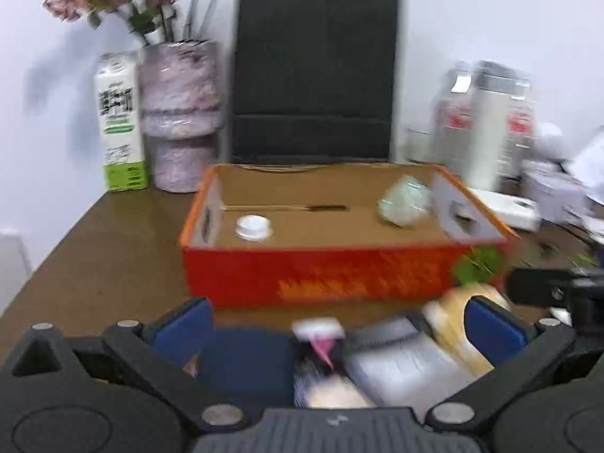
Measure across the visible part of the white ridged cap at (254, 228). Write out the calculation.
True size ≈ 4.6 cm
Endpoints: (235, 228), (271, 228)
Size in pixels = 271 - 235 = 36 px
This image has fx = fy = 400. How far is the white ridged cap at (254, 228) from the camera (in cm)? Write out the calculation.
Distance from the camera = focal length * true size / size in pixels = 400 * 4.6 / 36 = 51.1 cm
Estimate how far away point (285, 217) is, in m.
0.547
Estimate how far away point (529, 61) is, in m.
0.690
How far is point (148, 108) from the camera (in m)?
0.550
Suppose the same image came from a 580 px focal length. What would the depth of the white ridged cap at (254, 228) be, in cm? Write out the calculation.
Distance from the camera = focal length * true size / size in pixels = 580 * 4.6 / 36 = 74.1 cm
